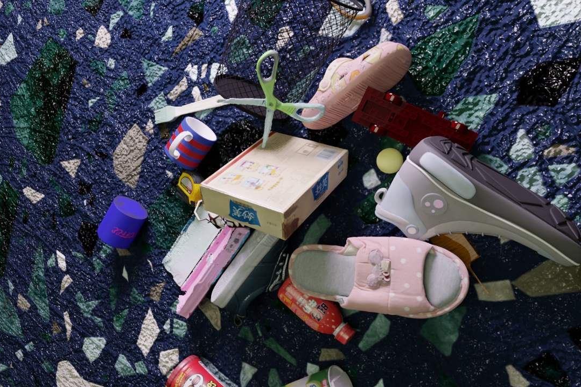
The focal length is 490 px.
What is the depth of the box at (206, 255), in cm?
96.9
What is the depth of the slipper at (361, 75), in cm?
78.9
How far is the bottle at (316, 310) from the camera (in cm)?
83.3
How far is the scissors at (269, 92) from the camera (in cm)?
76.9
